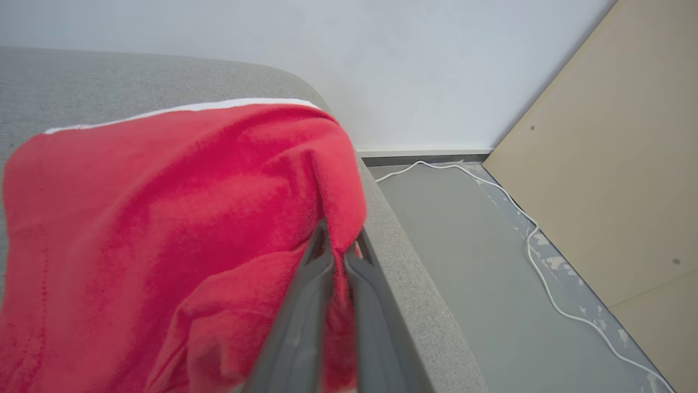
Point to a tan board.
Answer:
(611,164)

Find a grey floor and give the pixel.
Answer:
[480, 262]

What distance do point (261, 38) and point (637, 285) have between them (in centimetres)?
93.1

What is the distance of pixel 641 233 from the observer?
1.787 feet

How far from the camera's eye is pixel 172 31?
0.404m

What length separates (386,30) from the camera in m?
0.508

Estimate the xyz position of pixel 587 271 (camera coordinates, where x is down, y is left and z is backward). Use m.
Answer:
(0.188, -0.601, -0.648)

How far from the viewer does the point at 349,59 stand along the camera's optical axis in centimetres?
53.7

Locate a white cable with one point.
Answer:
(541, 277)

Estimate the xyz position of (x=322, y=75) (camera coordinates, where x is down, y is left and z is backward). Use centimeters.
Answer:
(-24.6, 5.2, -54.8)

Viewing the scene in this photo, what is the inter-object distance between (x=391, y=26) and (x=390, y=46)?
36 millimetres

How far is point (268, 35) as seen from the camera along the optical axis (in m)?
0.467

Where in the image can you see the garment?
(163, 218)

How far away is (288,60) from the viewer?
50.7 cm

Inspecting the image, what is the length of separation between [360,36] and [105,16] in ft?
1.310

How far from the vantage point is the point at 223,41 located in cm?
44.2

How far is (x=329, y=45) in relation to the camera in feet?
1.694
